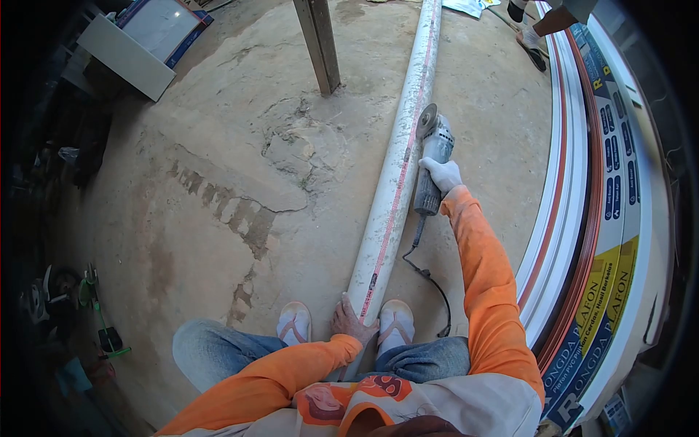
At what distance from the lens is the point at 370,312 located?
0.496 meters

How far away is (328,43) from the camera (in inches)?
17.02

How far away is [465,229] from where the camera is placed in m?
0.366

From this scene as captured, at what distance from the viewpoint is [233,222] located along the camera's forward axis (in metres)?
0.642

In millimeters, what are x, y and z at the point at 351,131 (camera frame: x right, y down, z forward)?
(-5, -277, 629)

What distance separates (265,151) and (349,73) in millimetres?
394

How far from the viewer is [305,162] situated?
0.602 metres

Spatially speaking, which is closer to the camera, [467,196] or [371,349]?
[467,196]

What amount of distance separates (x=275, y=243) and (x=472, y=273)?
20.36 inches

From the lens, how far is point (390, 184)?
50.6cm

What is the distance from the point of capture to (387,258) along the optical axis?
1.641 feet

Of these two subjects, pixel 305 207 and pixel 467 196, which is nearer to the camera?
pixel 467 196

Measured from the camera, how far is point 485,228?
0.351 meters

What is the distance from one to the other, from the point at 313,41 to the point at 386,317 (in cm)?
72.6

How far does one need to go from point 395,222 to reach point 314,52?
478mm

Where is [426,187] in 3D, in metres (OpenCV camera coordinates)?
(0.152, -0.076, 0.441)

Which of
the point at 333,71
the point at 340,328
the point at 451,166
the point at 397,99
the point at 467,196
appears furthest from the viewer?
the point at 397,99

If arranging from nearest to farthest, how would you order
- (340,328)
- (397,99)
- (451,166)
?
(451,166), (340,328), (397,99)

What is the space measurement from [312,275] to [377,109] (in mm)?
534

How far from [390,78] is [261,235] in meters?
0.664

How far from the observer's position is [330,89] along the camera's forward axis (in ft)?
1.973

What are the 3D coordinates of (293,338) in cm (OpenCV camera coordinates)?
(-16.2, 31.1, 53.7)
